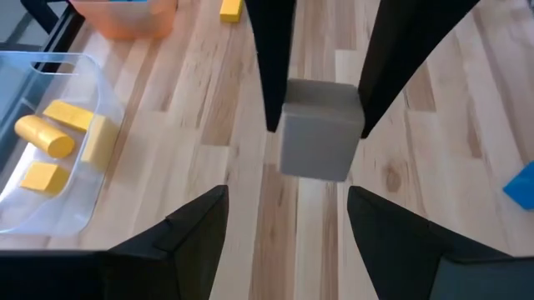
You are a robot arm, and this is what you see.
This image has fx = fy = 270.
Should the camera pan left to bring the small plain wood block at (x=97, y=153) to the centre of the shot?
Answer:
yes
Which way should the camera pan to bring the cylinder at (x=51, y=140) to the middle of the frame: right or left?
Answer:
left
